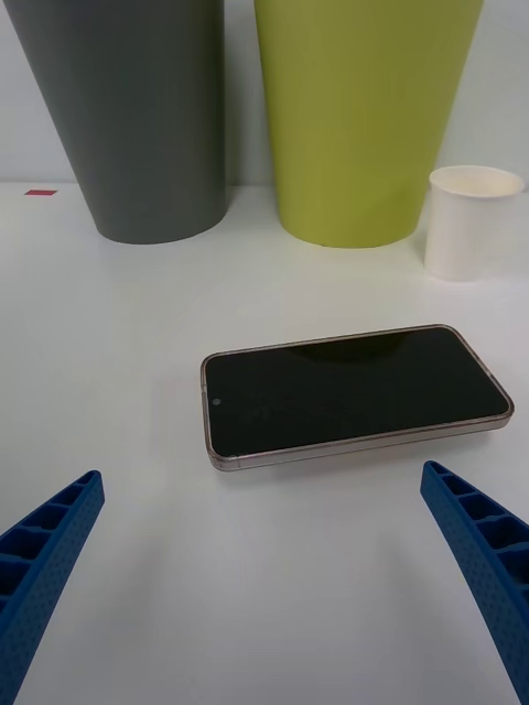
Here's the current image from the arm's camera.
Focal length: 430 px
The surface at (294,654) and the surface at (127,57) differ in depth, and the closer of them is the surface at (294,654).
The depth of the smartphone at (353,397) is 0.235 m.
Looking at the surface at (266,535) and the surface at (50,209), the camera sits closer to the surface at (266,535).
